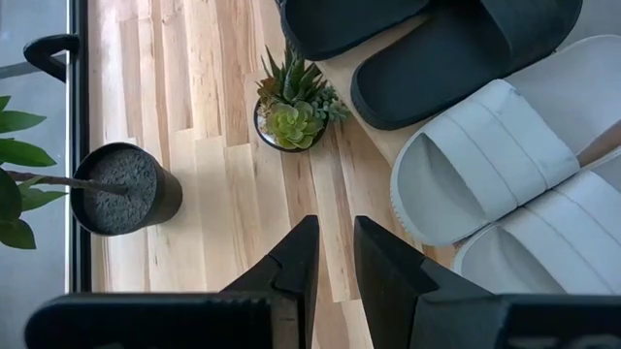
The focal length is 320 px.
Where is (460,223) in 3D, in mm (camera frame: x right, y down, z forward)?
(122, 38, 259)

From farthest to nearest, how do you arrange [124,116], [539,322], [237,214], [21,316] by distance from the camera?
[21,316]
[124,116]
[237,214]
[539,322]

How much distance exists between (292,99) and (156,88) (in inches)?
10.73

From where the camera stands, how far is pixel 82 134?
512mm

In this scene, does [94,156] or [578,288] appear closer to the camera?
[578,288]

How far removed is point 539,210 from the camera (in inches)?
8.86

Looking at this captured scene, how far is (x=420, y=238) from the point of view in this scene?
26.9 cm

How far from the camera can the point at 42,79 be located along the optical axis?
5.741 ft

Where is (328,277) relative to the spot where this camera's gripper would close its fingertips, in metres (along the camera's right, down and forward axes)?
(0.011, 0.120, 0.325)

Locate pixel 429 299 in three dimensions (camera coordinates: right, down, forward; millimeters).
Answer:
(21, 22, 56)

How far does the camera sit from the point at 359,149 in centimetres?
46.3

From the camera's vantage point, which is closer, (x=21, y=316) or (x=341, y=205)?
(x=341, y=205)

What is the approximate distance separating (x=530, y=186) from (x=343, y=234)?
256 millimetres

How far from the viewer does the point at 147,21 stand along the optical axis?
554mm

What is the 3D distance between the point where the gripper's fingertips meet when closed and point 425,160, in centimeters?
19.4

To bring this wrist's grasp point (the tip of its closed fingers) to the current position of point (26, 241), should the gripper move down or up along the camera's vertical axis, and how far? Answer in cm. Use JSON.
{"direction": "down", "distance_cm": 2.4}

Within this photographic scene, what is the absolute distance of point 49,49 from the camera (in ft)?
1.733

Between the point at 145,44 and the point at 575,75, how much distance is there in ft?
1.991

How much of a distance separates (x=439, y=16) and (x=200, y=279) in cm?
44.2

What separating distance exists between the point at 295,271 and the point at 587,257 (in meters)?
0.244

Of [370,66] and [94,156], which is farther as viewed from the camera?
[94,156]

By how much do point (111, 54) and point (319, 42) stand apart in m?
0.451

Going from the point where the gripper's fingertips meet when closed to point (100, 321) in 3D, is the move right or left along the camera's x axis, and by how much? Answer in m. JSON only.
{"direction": "left", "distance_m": 0.034}

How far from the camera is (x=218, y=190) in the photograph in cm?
47.8

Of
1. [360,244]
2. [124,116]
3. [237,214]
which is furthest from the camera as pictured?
[124,116]

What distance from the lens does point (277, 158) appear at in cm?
47.6

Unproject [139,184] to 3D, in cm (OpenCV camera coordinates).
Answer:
(-22.3, 0.9, 40.1)
